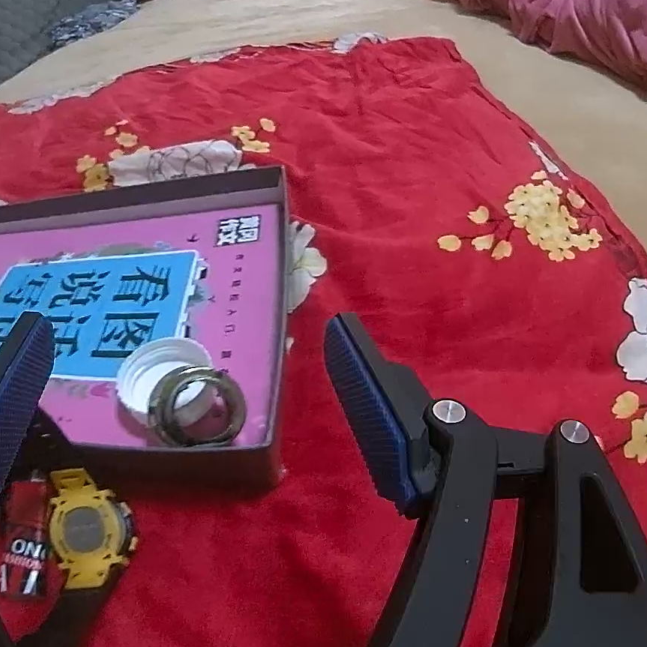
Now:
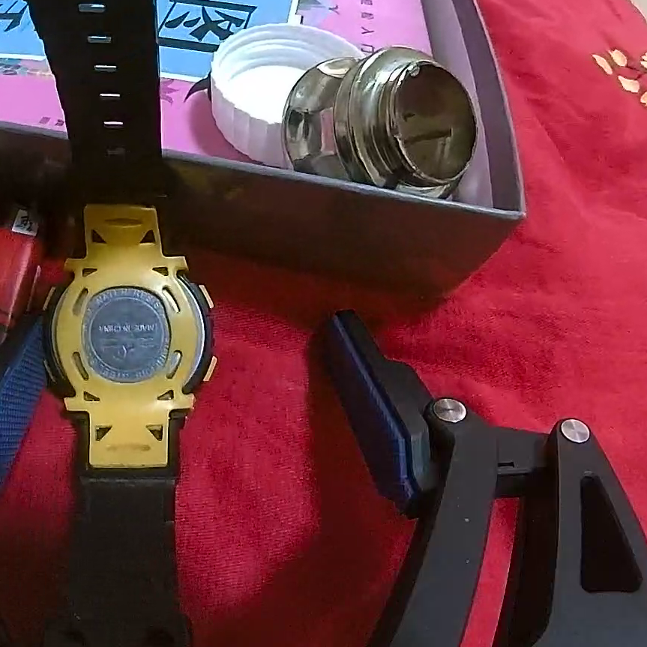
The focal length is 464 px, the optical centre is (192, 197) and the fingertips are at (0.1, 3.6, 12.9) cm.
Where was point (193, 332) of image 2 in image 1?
[117, 526]
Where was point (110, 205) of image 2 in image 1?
[62, 470]
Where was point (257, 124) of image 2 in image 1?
[141, 413]
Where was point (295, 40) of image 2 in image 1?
[168, 349]
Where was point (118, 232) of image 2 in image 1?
[69, 482]
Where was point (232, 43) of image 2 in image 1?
[129, 361]
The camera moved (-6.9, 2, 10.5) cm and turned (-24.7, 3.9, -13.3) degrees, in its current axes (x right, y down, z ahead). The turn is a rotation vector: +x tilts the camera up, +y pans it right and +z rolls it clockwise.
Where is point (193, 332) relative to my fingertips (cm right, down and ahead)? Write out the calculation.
Same point in image 1: (117, 526)
Lens distortion: too large to triangulate
Depth ≈ 10.3 cm
Right of the camera = (x - centre x) · depth / focal length = (193 - 192) · 10.3 / 464 = 0.0 cm
Down from the camera = (y - centre y) · depth / focal length = (332 - 197) · 10.3 / 464 = 3.0 cm
From the fingertips = (right, down, depth) - fingertips = (0.0, 3.0, 10.3) - (0.1, 3.6, 12.9) = (-0.1, -0.6, -2.6) cm
Would closing now pinch that exact spot? maybe
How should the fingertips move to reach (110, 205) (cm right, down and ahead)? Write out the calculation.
Same point in image 1: (62, 470)
Lens distortion: too large to triangulate
Depth ≈ 10.9 cm
Right of the camera = (x - centre x) · depth / focal length = (110 - 192) · 10.9 / 464 = -1.9 cm
Down from the camera = (y - centre y) · depth / focal length = (205 - 197) · 10.9 / 464 = 0.2 cm
From the fingertips = (right, down, depth) - fingertips = (-1.9, 0.2, 10.9) - (0.1, 3.6, 12.9) = (-2.0, -3.4, -2.0) cm
Would closing now pinch that exact spot? no
